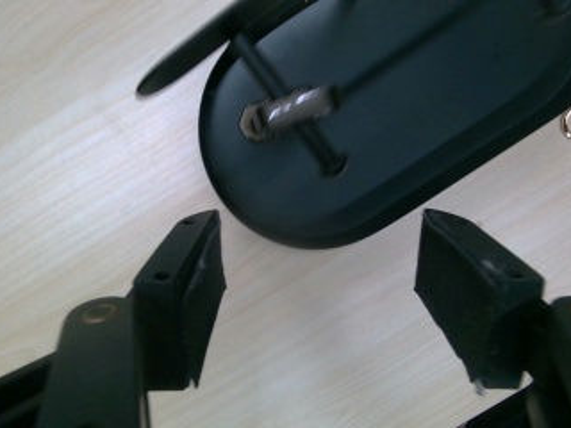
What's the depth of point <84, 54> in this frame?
25 centimetres
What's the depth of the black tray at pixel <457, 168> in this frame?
28 centimetres
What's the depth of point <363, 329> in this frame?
30 centimetres
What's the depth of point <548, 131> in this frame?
28 centimetres
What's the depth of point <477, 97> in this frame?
27 centimetres
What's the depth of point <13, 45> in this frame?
24 centimetres
